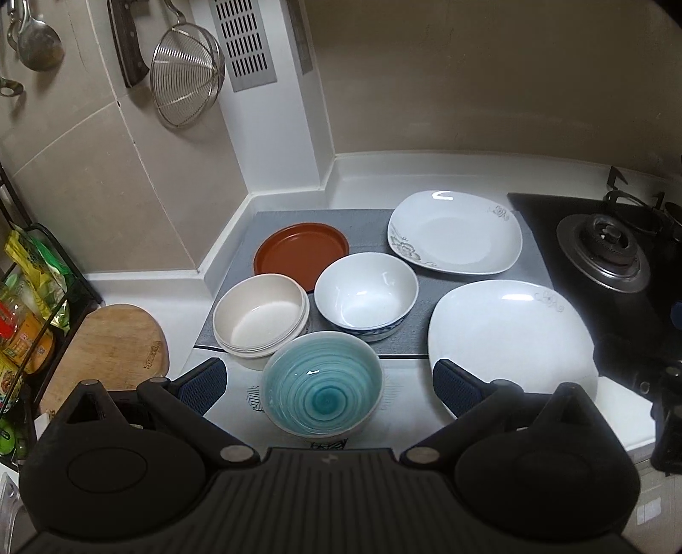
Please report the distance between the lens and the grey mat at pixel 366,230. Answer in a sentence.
The distance between the lens and the grey mat at pixel 366,230 is 20.3 inches.
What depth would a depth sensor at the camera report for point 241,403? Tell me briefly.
The depth at point 241,403 is 13.0 inches.
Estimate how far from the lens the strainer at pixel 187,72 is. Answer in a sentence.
Along the camera's viewing axis, the strainer at pixel 187,72 is 12.0 inches out.
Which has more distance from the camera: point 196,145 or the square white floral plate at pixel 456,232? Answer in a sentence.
For the square white floral plate at pixel 456,232 versus point 196,145, the deeper object is the square white floral plate at pixel 456,232.
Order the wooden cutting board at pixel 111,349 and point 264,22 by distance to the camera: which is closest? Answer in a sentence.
In the comparison between the wooden cutting board at pixel 111,349 and point 264,22, the closer to the camera is point 264,22.
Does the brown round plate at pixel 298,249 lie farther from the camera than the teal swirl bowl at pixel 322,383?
Yep
